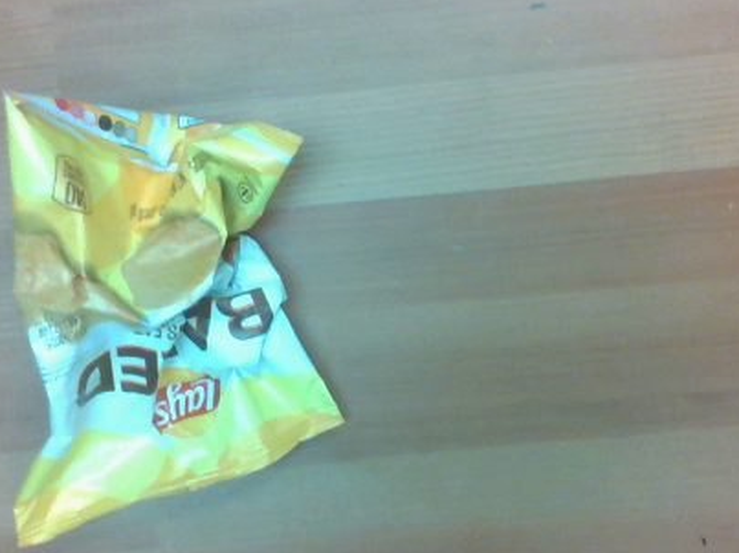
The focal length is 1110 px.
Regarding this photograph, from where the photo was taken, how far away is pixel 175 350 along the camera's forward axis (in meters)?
0.41

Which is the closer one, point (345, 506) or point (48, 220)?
point (48, 220)

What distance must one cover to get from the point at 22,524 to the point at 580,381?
0.21m

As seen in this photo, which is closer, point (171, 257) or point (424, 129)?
point (171, 257)

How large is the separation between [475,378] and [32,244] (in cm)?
17.3

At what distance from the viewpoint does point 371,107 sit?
0.43 meters

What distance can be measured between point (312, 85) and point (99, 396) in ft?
0.48

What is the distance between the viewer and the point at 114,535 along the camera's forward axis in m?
0.43

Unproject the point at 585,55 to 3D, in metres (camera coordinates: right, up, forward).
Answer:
(0.084, 0.086, 0.436)

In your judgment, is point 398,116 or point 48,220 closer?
point 48,220

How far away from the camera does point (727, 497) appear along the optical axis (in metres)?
0.43

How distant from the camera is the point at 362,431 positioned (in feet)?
1.42

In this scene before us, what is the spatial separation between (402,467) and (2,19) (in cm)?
23.5

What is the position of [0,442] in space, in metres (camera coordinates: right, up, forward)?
(-0.144, -0.065, 0.431)

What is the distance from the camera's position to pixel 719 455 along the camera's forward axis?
432mm

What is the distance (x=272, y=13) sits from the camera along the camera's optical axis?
436 millimetres

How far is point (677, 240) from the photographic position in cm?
43.4

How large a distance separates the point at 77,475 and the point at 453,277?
0.16 meters

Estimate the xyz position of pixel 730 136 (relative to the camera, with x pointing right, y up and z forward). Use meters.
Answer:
(0.139, 0.054, 0.436)

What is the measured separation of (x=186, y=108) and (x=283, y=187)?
0.160ft

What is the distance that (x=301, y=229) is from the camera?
434mm
